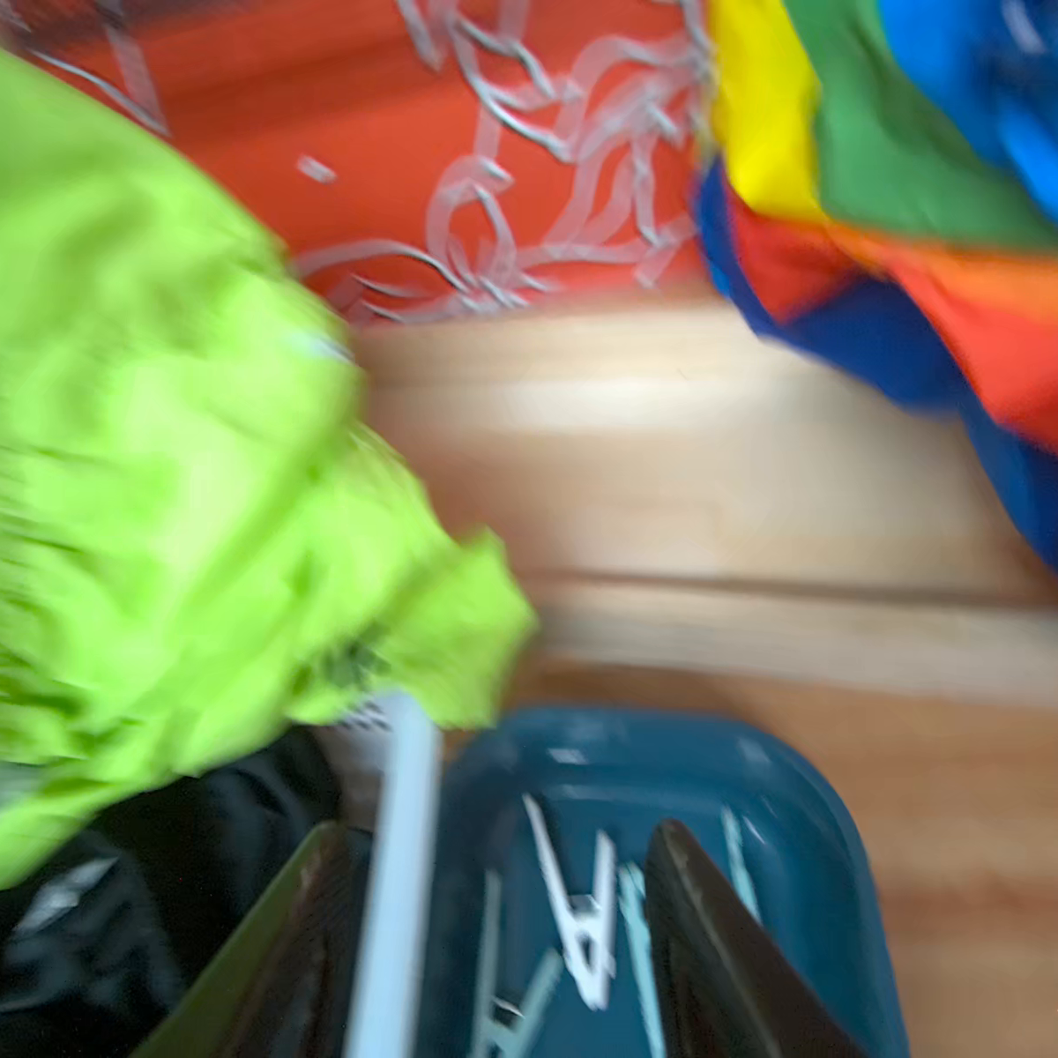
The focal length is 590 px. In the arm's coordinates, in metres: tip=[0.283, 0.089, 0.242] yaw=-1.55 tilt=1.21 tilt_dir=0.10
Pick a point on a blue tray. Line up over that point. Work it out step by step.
Blue tray: at (620, 769)
Going straight down, the gripper lands at: (615, 1001)
Gap right in the picture ≈ 0.014 m
Gap up in the picture ≈ 0.083 m
Picture right, in the arm's axes = (cos(yaw), sin(yaw)) = (cos(-1.55), sin(-1.55)) = (0.021, -1.000)
Picture up, in the arm's axes = (-sin(yaw), cos(yaw)) = (1.000, 0.021)
Move = gap right × picture right + gap up × picture up = 0.014 × (0.021, -1.000) + 0.083 × (1.000, 0.021) = (0.083, -0.012) m
Goal = tip + move = (0.283, 0.089) + (0.083, -0.012) = (0.366, 0.077) m
Length of the move = √(0.083² + (-0.012)²) = 0.084 m
Already lined up (within 0.02 m)? 0.084 ≥ 0.02, so no
